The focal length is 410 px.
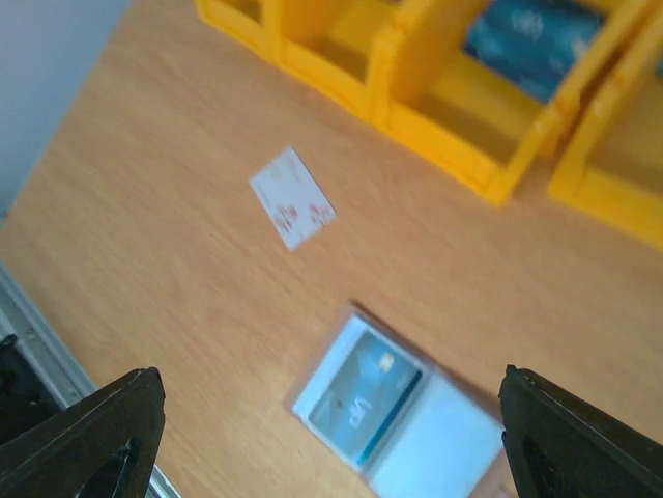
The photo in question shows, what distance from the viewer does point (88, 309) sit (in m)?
0.450

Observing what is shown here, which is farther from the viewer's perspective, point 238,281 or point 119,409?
point 238,281

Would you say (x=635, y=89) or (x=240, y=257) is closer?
(x=635, y=89)

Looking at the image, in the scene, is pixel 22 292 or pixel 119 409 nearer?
pixel 119 409

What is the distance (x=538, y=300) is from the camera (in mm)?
282

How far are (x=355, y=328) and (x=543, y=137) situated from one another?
0.609 ft

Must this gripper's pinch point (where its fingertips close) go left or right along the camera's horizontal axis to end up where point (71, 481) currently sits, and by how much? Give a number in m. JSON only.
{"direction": "left", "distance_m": 0.041}

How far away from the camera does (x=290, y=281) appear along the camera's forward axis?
14.14 inches

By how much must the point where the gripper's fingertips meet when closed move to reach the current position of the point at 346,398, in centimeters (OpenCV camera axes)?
(1.3, 8.3, 21.7)

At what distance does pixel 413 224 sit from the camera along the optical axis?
12.81 inches

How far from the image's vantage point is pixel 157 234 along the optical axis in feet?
1.407

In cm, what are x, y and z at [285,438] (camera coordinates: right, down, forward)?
(-3.6, 15.9, 33.6)

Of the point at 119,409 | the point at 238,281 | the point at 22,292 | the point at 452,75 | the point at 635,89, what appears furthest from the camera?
the point at 22,292

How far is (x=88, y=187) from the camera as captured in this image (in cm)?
48.5

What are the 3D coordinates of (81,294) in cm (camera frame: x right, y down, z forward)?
(-28.1, 5.5, 45.9)

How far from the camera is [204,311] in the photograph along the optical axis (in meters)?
0.389

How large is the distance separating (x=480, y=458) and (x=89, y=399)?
0.865 ft

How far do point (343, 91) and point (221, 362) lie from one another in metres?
0.260

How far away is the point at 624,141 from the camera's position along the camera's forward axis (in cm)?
27.7

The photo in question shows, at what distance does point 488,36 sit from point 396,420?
294 millimetres

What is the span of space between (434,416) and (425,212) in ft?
0.498

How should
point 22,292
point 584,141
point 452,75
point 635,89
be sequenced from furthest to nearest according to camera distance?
1. point 22,292
2. point 452,75
3. point 635,89
4. point 584,141

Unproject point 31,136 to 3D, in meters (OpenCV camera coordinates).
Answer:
(-0.426, -0.157, 0.578)

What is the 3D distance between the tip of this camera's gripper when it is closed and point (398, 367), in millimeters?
220

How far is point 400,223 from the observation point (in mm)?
330

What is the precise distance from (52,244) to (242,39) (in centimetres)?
34.0

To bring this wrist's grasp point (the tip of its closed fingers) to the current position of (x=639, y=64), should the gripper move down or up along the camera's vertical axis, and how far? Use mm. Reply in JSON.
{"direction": "up", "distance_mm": 129}
